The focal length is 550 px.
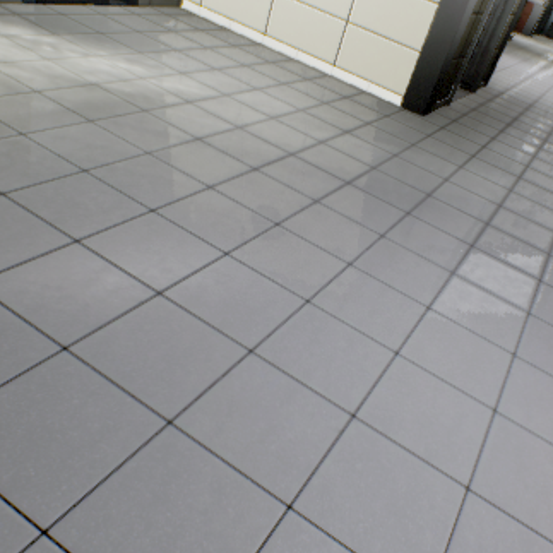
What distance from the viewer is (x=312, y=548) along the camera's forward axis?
1.69 metres

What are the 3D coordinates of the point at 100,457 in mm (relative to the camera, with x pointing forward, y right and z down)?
(1778, -542, 565)

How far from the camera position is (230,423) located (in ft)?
6.56

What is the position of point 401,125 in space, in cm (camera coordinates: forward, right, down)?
(555, 131, -157)

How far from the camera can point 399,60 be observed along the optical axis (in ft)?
19.6

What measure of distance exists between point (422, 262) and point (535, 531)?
67.8 inches

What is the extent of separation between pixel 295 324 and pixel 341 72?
4.70 metres

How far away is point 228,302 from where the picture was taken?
8.37ft

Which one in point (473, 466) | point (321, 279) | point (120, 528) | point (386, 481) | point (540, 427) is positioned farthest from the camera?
point (321, 279)

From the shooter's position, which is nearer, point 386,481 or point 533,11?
point 386,481

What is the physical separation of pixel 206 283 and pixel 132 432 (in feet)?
2.96

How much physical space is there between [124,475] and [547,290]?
2.85m

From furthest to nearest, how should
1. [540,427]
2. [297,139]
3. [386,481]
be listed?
1. [297,139]
2. [540,427]
3. [386,481]

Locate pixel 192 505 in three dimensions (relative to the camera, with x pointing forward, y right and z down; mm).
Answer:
(1716, -248, 699)

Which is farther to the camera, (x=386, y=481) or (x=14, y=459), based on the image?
(x=386, y=481)

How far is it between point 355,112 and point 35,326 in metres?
4.20

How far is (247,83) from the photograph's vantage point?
5325mm

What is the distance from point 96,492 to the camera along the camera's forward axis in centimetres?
169

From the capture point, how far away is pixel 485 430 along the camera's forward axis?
2.27 metres

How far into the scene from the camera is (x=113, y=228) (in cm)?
280

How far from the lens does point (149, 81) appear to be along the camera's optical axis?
464 cm

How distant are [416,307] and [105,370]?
162cm
